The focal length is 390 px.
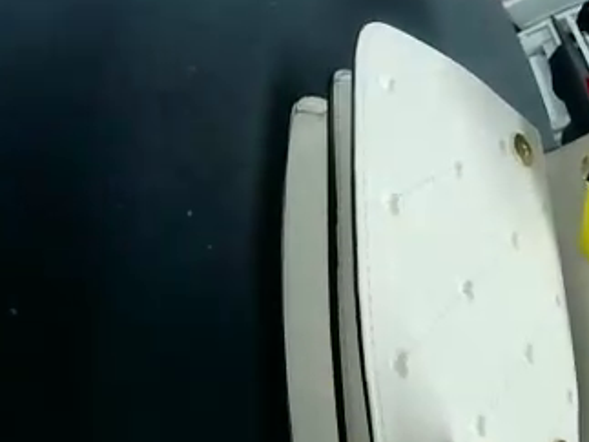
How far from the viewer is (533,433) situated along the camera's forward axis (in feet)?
0.367

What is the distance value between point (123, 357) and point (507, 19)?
0.630 m

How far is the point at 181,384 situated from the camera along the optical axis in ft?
0.378

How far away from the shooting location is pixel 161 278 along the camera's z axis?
0.410 feet

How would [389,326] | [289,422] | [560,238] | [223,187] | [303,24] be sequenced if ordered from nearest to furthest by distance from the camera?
[389,326]
[289,422]
[223,187]
[560,238]
[303,24]

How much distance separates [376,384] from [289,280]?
0.191ft

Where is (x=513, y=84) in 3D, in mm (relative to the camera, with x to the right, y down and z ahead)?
(234, -171, 379)

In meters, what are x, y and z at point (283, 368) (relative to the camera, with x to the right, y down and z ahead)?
(-0.006, 0.053, 0.136)

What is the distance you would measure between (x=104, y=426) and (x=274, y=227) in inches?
3.76

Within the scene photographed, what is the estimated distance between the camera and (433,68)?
0.500ft

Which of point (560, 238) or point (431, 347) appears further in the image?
point (560, 238)

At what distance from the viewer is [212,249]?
138 mm

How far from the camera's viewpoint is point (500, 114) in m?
0.171

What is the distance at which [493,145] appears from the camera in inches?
6.21

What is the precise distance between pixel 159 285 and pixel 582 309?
18.8 cm

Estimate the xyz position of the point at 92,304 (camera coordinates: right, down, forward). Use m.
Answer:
(-0.066, 0.021, 0.110)

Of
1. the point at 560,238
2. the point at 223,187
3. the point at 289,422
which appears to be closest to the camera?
the point at 289,422

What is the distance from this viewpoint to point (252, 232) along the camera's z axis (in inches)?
5.86

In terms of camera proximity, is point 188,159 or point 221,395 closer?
point 221,395

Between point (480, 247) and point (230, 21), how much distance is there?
6.31 inches

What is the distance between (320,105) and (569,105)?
1007mm

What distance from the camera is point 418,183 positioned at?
0.125 m
